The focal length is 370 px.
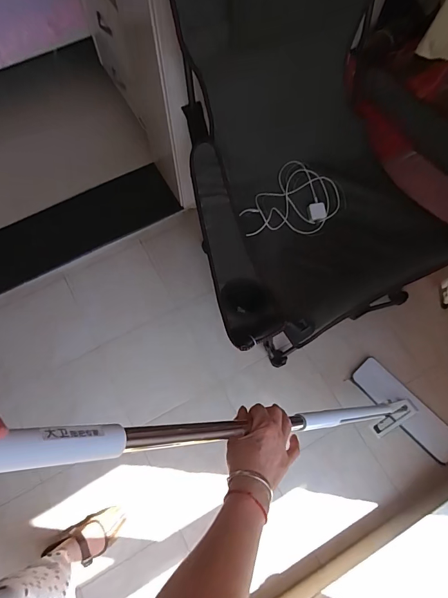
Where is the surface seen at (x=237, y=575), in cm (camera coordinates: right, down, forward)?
(1.1, 23.0, 30.0)

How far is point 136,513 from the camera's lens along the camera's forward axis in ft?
3.40

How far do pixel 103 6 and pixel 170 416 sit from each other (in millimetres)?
1317

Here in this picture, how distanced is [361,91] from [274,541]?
130.3cm

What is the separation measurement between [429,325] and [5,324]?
4.762ft

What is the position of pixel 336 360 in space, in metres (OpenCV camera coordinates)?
(0.372, 0.204, 1.230)

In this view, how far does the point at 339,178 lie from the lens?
3.754ft

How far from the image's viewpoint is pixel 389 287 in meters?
0.94

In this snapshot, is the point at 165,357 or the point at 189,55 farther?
the point at 165,357

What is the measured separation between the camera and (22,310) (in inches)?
50.14

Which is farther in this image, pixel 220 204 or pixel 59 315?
pixel 59 315

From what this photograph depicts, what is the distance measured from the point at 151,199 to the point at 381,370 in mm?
1011

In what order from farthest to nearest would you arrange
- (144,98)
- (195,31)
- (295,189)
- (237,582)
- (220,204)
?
1. (144,98)
2. (295,189)
3. (220,204)
4. (195,31)
5. (237,582)

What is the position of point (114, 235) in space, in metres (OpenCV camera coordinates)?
(-0.426, -0.245, 1.432)

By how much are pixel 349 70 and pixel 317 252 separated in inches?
19.84

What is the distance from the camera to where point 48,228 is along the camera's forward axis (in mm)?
1406

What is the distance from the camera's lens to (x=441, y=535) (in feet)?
3.01

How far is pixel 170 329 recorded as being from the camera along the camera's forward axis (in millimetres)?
1246

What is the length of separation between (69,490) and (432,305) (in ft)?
4.30

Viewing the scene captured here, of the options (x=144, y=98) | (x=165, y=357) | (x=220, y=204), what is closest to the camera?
(x=220, y=204)

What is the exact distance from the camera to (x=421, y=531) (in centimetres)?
92.7

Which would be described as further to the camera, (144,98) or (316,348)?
(144,98)

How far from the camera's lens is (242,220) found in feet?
3.35
